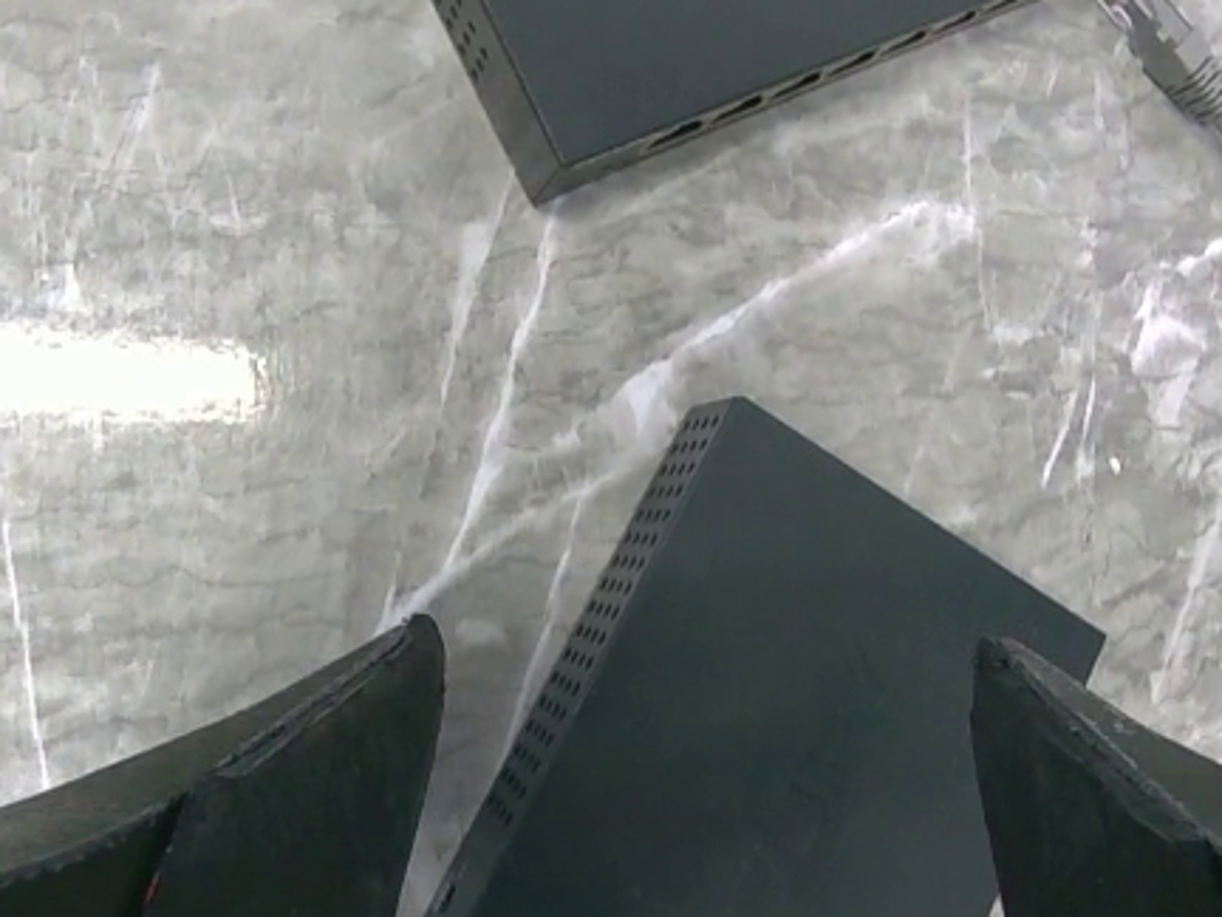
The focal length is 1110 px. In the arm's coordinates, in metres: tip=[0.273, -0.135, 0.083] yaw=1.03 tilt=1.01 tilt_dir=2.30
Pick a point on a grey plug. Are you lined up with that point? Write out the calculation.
Grey plug: at (1175, 49)
Going straight down, the gripper lands at: (597, 643)
Error right in the image: about 0.147 m
Error up in the image: about 0.143 m
Image right, in the arm's axes = (cos(yaw), sin(yaw)) = (cos(1.03), sin(1.03)) = (0.515, 0.857)
Image up, in the arm's axes = (-sin(yaw), cos(yaw)) = (-0.857, 0.515)
Move = error right * image right + error up * image up = 0.147 * (0.515, 0.857) + 0.143 * (-0.857, 0.515) = (-0.047, 0.200) m
Target = tip + move = (0.273, -0.135) + (-0.047, 0.200) = (0.226, 0.065) m
Length of the move = sqrt((-0.047)^2 + 0.200^2) = 0.205 m
Lined up (within 0.02 m)? 0.205 >= 0.02, so no
